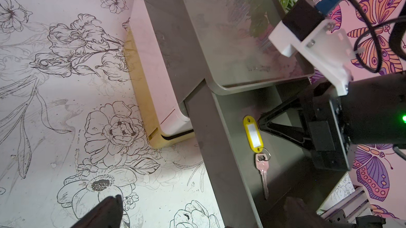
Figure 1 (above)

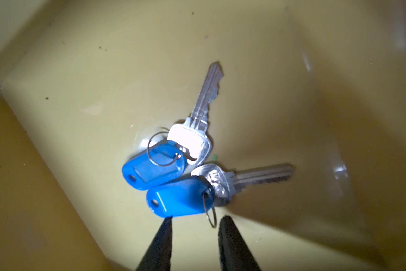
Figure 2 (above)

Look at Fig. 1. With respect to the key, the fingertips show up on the left side of the frame.
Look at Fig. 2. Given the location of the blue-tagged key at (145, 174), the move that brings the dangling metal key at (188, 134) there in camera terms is 1.1 in left, 0.9 in down and 0.5 in forward.
